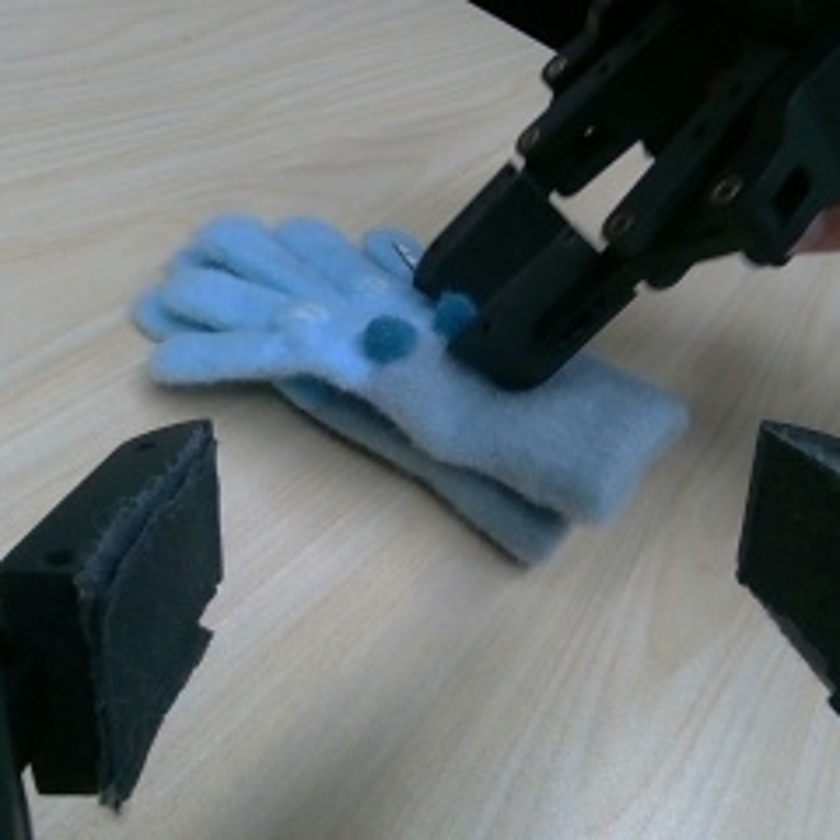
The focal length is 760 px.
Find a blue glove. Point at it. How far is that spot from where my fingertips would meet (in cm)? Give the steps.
Where the fingertips would meet: pixel (481, 470), depth ≈ 11.4 cm
Blue glove: pixel (306, 306), depth ≈ 18.5 cm
Ahead = object depth - fingertip depth = 18.5 - 11.4 = 7.1 cm
Right of the fingertips ≈ -3.6 cm
Down from the fingertips ≈ -3.5 cm
Straight-line distance = √(ahead² + right² + down²) = √(7.1² + (-3.6)² + (-3.5)²) = 8.7 cm
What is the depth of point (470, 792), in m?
0.141
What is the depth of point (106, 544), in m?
0.069
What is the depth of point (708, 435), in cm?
24.4
